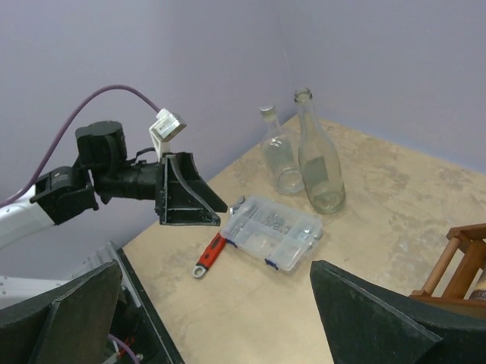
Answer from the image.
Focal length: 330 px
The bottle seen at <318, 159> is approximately 0.071m in width.
